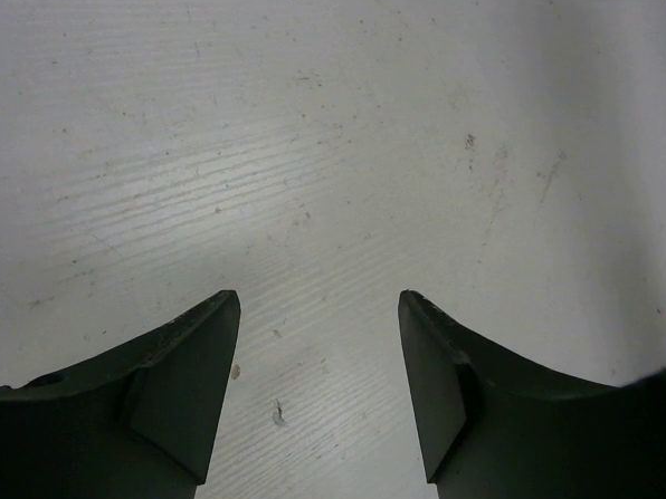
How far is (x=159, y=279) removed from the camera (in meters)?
0.175

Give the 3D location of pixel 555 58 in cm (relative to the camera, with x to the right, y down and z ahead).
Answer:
(17.6, -15.1, 34.4)

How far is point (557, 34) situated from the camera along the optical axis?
0.349 metres

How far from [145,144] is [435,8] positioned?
0.208 m

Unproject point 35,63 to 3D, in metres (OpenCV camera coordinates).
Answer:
(-0.113, -0.071, 0.163)

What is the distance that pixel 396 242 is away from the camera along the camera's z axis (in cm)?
23.7

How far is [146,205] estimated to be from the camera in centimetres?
17.6

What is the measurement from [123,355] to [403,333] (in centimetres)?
8.4

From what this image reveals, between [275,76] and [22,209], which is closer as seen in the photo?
[22,209]

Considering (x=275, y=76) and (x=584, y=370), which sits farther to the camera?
(x=584, y=370)

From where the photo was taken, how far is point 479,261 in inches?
10.55

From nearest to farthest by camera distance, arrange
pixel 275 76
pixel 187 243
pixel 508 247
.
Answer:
1. pixel 187 243
2. pixel 275 76
3. pixel 508 247

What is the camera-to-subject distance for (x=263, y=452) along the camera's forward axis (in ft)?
0.608

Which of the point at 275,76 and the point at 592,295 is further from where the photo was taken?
the point at 592,295

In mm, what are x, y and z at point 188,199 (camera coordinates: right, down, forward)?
(-62, -21, 185)

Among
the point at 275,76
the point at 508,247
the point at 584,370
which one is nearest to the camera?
the point at 275,76

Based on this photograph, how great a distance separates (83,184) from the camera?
6.52 inches

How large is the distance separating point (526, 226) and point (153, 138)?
238 mm

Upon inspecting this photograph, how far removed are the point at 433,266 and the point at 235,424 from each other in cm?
13.5

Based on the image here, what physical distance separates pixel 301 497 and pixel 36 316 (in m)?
0.131

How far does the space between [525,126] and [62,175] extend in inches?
11.38

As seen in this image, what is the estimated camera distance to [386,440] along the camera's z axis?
0.217m

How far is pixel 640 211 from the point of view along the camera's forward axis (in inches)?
14.94
